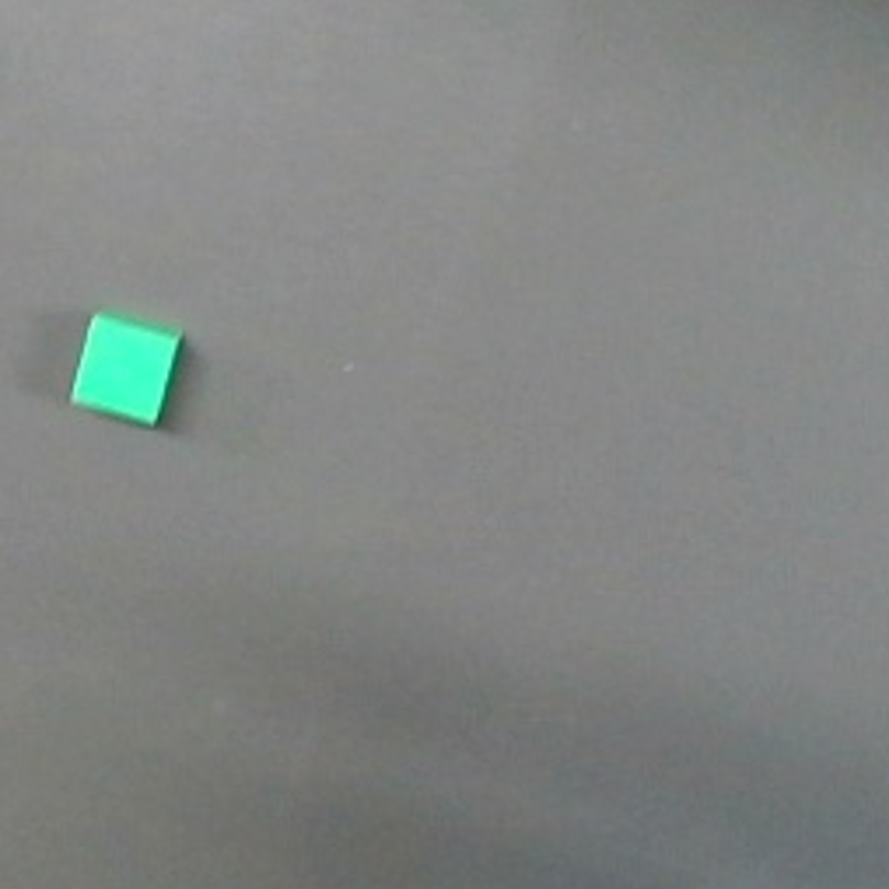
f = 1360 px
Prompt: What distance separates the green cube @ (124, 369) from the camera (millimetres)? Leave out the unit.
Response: 564

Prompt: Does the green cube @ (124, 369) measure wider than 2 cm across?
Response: yes

